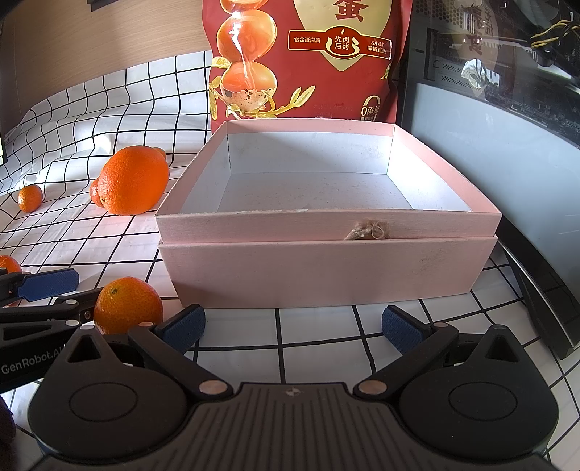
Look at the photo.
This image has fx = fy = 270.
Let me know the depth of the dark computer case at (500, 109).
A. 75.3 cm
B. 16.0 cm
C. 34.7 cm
B
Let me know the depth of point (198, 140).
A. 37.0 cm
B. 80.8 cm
A
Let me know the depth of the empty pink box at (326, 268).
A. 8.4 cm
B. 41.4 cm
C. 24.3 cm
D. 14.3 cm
D
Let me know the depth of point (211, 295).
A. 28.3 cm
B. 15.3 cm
B
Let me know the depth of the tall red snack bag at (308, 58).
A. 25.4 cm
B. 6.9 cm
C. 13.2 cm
A
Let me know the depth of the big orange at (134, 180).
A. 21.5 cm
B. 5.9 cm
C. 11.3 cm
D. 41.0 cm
A
